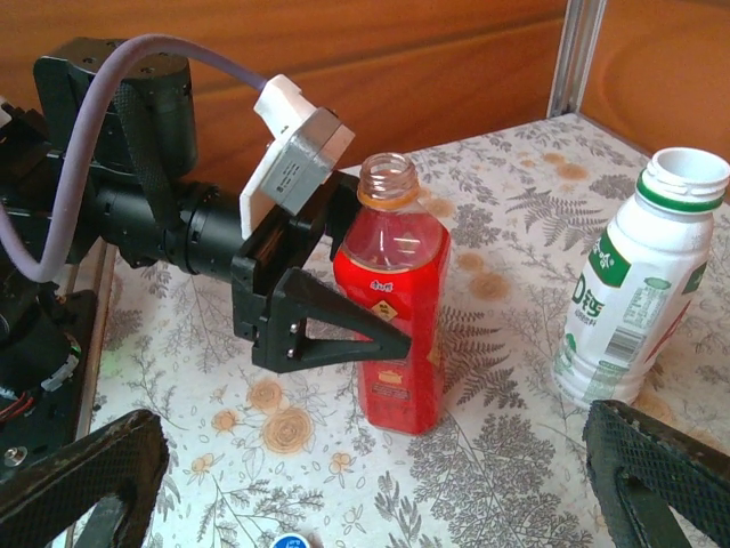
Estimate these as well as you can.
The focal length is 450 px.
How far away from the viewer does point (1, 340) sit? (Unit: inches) It's about 13.2in away.
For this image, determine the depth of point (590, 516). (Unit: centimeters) That's 29.0cm.
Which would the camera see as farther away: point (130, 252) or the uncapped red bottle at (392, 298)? Point (130, 252), by depth.
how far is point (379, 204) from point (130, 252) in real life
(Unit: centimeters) 16.7cm
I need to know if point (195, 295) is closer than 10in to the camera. No.
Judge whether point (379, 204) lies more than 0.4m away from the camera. No.
